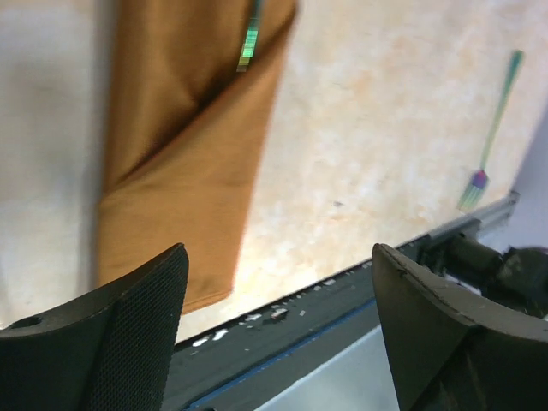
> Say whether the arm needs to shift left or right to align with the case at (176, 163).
Looks like left.
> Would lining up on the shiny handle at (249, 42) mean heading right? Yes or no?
no
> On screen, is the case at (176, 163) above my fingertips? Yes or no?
Yes.
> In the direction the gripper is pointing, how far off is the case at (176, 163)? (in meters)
About 0.044 meters along the axis.
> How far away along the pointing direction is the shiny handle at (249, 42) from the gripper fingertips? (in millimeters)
About 96 millimeters, forward only.
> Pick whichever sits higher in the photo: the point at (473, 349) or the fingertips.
The fingertips are higher in the photo.
